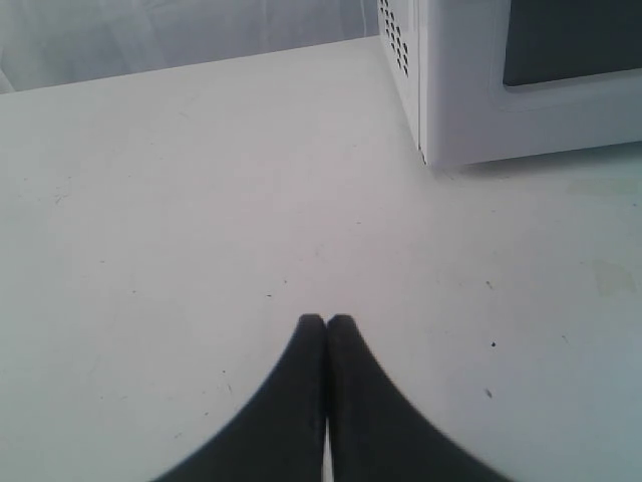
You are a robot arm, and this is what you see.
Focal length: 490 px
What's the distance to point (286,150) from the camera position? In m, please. 0.512 m
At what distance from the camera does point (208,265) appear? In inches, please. 15.3 in
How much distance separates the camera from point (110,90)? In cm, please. 70.3 cm
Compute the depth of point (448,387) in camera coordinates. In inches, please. 10.9 in
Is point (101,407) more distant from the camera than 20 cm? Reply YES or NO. YES
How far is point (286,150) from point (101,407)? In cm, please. 29.9 cm
